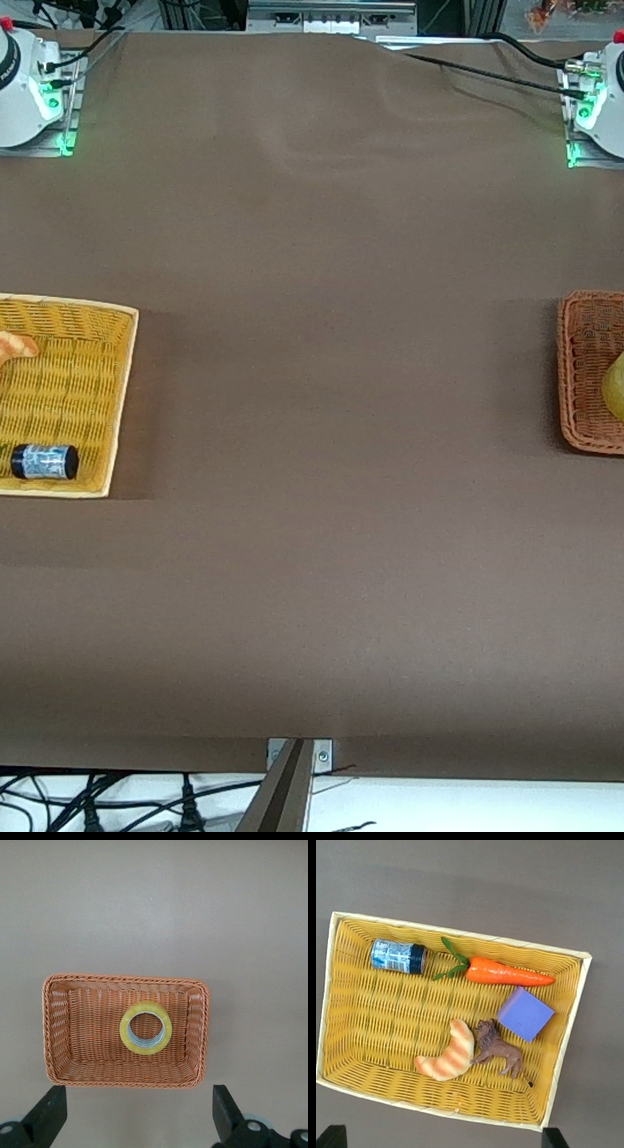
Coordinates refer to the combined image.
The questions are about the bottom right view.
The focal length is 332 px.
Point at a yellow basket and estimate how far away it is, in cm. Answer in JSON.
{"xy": [331, 1022], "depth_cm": 53.8}
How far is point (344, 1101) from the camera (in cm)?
61.8
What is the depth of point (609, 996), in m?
0.557
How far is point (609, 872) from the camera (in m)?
0.524
